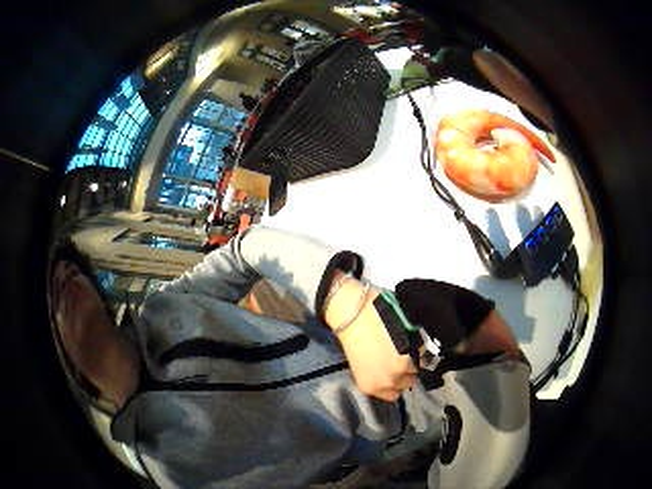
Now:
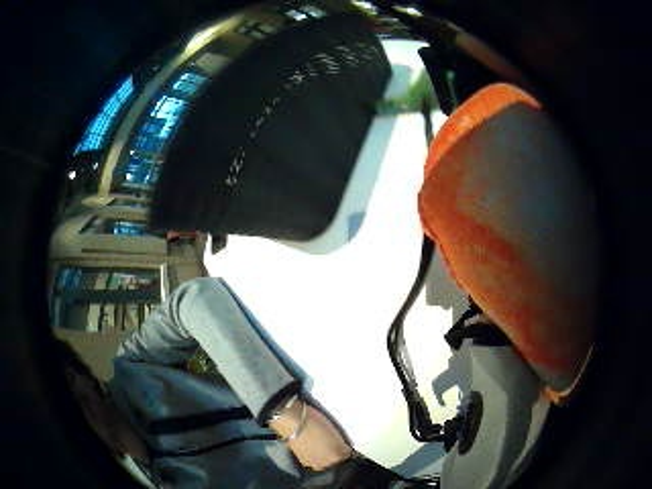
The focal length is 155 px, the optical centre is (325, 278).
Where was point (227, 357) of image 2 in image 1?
[294, 249]
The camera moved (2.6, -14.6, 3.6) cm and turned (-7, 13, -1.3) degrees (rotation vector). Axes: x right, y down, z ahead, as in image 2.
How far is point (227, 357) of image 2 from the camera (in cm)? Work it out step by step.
Match in image 1: (294, 249)
Lens distortion: too large to triangulate
Depth: about 13.8 cm
